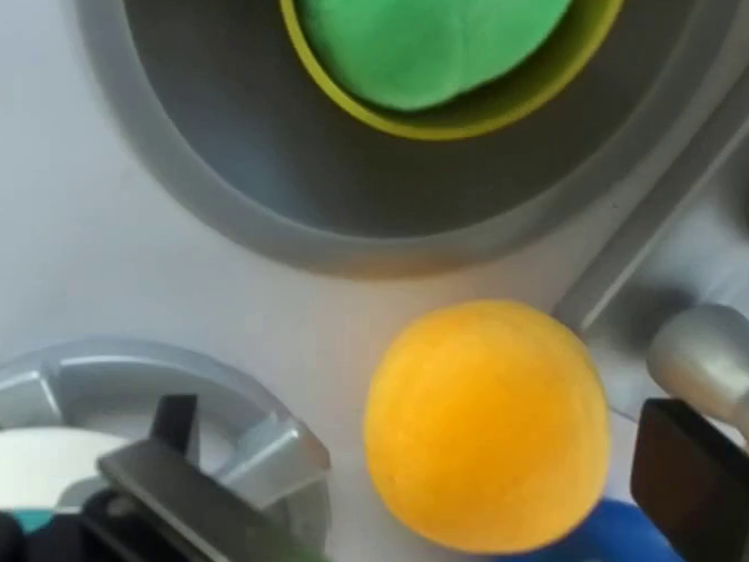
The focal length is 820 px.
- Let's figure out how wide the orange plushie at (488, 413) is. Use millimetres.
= 58
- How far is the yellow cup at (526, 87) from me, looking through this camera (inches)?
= 7.5
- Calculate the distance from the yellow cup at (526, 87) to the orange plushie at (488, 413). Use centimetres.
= 7.6
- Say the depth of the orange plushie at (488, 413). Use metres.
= 0.188
